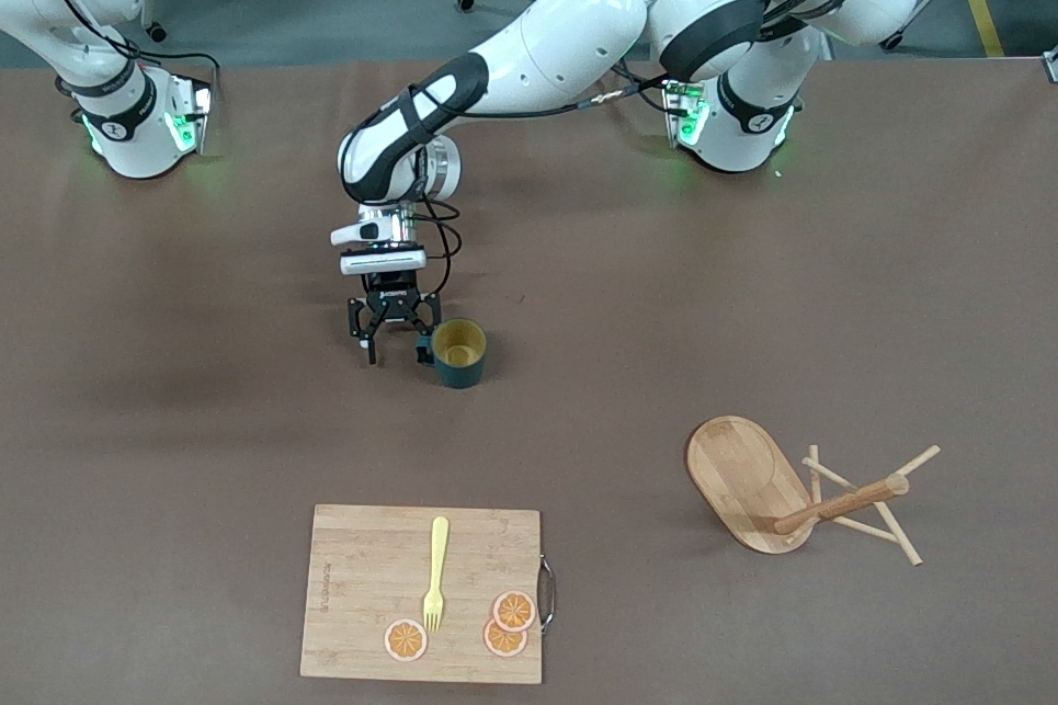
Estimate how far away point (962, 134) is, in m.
1.305
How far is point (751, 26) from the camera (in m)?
0.743
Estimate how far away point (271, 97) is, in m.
1.354
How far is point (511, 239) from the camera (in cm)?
123.8
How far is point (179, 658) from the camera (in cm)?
100.8
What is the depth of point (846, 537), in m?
1.046
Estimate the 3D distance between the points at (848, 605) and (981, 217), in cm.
73.1
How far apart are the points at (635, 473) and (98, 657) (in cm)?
81.4
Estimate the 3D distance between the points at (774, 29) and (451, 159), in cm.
50.9
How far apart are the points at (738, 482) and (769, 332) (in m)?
0.265
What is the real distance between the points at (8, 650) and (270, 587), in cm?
37.0
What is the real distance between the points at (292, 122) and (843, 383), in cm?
104.4
